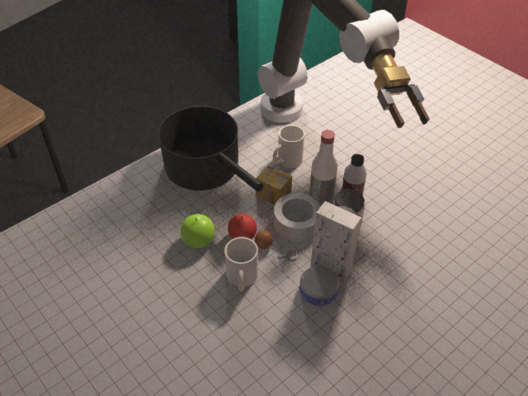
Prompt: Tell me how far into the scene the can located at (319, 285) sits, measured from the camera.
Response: Roughly 1.27 m from the viewpoint.

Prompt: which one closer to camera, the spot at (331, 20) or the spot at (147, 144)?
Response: The spot at (331, 20) is nearer.

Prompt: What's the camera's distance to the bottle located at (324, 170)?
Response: That's 1.35 m.

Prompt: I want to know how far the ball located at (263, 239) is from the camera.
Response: 1.35 m.

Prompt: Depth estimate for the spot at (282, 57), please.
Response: 1.54 m or so.

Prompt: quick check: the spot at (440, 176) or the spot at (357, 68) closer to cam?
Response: The spot at (440, 176).

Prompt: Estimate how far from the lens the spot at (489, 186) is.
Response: Looks like 1.52 m.

